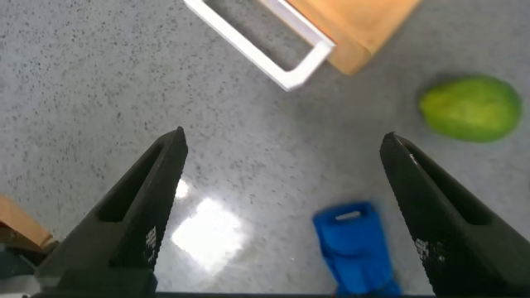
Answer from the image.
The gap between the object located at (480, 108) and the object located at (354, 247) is 9.7 cm.
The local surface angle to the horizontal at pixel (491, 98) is 11 deg.
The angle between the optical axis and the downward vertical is 1 deg.
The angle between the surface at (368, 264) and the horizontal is 3 deg.
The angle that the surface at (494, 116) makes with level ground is 16 deg.
